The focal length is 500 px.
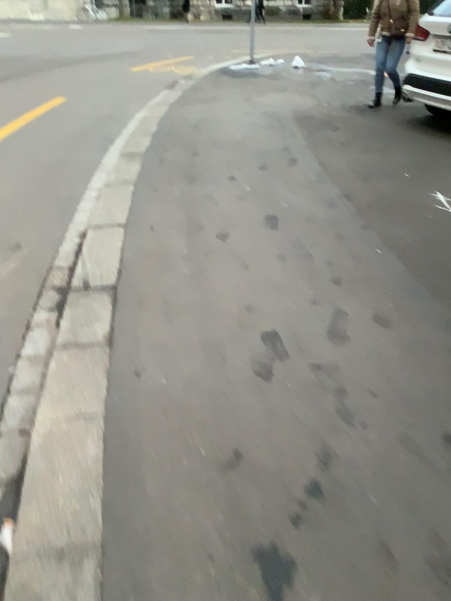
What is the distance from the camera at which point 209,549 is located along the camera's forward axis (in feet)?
4.37

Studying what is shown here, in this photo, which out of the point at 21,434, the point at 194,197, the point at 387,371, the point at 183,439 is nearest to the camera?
the point at 183,439

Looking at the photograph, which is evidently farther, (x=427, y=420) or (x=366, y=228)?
(x=366, y=228)

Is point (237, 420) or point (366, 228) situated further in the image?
point (366, 228)

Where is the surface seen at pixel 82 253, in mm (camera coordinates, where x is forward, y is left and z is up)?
(3035, 871, 248)

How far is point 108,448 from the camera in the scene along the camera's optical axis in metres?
1.65

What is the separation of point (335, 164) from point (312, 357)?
2846 mm

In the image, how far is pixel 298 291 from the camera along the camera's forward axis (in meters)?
2.53

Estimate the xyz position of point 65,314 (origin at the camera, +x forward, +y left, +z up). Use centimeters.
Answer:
(248, 79, -10)

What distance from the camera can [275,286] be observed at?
2.58 metres

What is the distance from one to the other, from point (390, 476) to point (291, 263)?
1479 millimetres

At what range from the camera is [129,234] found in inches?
127

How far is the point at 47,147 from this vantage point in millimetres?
4996

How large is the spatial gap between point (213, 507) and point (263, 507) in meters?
0.14

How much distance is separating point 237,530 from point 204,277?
1.52 meters

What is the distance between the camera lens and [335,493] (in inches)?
58.3

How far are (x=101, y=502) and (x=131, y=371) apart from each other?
0.62 meters

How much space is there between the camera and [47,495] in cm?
150

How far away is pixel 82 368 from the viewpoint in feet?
6.78

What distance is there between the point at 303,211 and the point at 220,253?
871 millimetres

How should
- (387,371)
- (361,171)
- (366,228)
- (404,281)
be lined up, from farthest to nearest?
1. (361,171)
2. (366,228)
3. (404,281)
4. (387,371)

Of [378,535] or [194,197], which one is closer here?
[378,535]

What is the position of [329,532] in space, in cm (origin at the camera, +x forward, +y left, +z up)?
(137, -29, -66)
